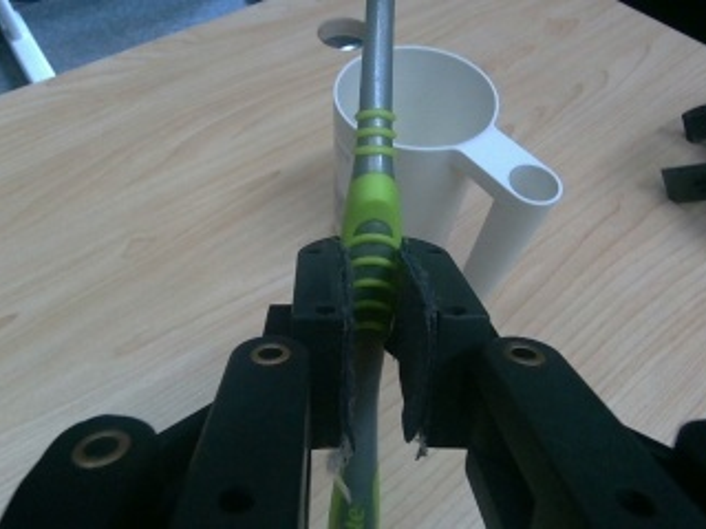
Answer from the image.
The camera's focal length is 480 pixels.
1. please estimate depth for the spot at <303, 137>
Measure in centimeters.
Roughly 33.8 cm from the viewpoint.
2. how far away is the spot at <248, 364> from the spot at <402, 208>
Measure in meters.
Approximately 0.176 m.
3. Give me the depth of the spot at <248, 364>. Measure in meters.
Approximately 0.070 m.
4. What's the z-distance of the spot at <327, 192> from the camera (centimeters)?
Somewhere near 31.1 cm.
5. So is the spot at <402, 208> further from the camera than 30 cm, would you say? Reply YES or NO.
NO
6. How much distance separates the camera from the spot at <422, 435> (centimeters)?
The camera is 8.4 cm from the spot at <422, 435>.
